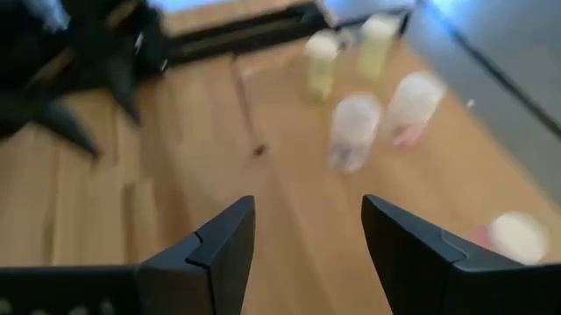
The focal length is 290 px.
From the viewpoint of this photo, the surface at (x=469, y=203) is 0.229 m away.
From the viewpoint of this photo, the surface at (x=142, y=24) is 0.541 m away.
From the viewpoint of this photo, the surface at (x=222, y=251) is 0.065 m away.
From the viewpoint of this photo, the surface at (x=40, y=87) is 0.221 m away.
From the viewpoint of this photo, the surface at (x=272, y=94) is 0.295 m away.
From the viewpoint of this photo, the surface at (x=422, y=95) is 0.207 m away.
